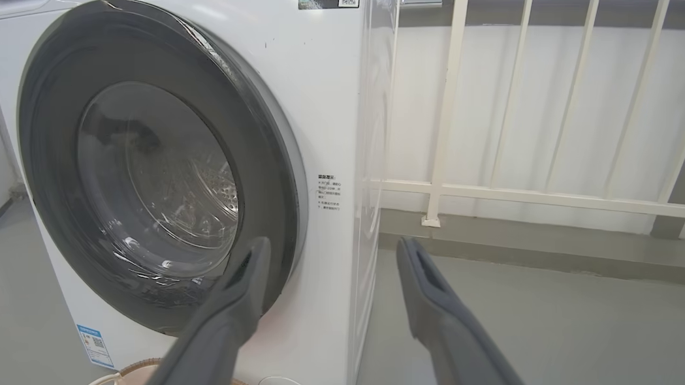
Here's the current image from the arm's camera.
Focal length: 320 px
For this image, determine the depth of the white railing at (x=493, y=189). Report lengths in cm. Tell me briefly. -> From the viewpoint of this photo, the white railing at (x=493, y=189) is 106.9 centimetres away.
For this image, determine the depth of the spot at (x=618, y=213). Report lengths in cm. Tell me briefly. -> From the viewpoint of this photo, the spot at (x=618, y=213) is 110.6 centimetres away.
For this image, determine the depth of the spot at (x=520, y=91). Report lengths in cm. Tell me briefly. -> From the viewpoint of this photo, the spot at (x=520, y=91) is 99.7 centimetres away.
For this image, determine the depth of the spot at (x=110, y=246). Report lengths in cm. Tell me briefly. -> From the viewpoint of this photo, the spot at (x=110, y=246) is 47.5 centimetres away.
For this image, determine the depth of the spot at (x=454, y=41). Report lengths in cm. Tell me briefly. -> From the viewpoint of this photo, the spot at (x=454, y=41) is 91.5 centimetres away.
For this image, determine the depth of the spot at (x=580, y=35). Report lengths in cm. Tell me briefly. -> From the viewpoint of this photo, the spot at (x=580, y=35) is 92.4 centimetres away.
